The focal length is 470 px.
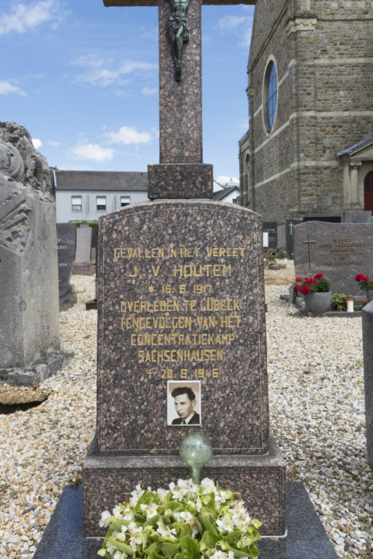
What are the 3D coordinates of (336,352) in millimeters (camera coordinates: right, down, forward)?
(2104, 1020, 6693)

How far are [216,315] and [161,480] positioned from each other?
94cm

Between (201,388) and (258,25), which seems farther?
(258,25)

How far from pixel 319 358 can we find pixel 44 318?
3.61 m

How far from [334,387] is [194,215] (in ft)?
11.2

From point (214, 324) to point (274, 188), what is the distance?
22.4 meters

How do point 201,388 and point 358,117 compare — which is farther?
point 358,117

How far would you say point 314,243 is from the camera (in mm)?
10806

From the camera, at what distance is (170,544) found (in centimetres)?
190

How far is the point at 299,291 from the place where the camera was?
958 cm

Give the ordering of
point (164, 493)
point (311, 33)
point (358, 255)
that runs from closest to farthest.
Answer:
point (164, 493) < point (358, 255) < point (311, 33)

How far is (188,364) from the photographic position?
265 cm

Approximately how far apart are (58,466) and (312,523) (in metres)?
1.80

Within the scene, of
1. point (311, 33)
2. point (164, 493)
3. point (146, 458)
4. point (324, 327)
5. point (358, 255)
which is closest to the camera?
point (164, 493)

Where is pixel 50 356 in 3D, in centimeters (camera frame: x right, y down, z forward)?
(-162, 91, 561)

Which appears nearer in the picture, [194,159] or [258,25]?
[194,159]

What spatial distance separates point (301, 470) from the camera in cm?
343

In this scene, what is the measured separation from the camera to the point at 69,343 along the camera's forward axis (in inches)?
279

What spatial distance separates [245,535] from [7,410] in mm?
3380

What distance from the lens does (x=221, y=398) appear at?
2.66 meters

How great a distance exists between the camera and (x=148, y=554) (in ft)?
6.29

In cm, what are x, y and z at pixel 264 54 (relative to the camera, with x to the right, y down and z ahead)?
(431, -1241, 2536)

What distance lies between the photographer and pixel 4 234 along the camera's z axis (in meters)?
4.90
